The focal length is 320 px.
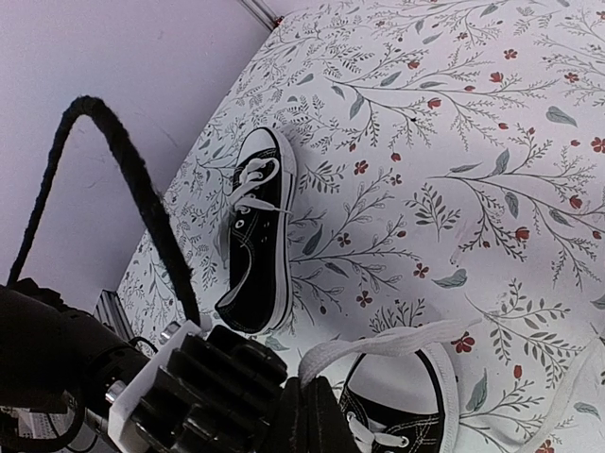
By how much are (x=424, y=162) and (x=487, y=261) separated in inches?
4.38

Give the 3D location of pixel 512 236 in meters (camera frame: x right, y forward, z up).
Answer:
(0.159, 0.211, -0.009)

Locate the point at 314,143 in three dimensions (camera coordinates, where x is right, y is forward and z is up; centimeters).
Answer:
(1.3, 38.4, 9.8)

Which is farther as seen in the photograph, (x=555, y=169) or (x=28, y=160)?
(x=28, y=160)

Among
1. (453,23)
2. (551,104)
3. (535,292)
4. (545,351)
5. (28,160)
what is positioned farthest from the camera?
(28,160)

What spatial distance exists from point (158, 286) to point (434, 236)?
420 mm

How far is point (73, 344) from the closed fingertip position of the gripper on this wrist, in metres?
0.130

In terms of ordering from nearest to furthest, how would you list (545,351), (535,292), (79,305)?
(545,351), (535,292), (79,305)

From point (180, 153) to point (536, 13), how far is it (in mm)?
680

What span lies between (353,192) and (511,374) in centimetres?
22.0

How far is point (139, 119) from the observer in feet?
1.870

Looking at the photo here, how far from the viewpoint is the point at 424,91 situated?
1.026 feet

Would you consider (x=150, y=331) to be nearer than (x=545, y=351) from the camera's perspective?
No

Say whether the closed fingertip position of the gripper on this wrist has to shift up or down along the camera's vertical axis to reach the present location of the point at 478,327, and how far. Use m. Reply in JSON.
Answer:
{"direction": "down", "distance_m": 0.023}

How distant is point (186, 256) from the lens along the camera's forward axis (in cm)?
45.7

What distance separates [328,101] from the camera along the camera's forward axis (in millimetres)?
400

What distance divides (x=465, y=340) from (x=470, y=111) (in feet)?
0.685

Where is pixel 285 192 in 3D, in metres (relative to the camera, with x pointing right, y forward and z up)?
(-0.021, 0.351, 0.036)

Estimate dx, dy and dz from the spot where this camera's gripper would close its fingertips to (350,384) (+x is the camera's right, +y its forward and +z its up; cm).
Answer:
(3.1, 11.4, -6.1)

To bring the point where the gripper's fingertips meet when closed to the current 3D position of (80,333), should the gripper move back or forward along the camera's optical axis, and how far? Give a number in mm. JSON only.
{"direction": "forward", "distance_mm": 55}

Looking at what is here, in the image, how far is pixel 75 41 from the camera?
1.388 feet

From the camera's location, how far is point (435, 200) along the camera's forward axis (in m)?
0.263

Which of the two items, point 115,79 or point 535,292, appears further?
point 115,79

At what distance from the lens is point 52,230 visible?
521 mm

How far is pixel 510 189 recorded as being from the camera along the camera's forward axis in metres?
0.224

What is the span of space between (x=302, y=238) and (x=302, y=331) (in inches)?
3.82

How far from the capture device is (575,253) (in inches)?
6.92
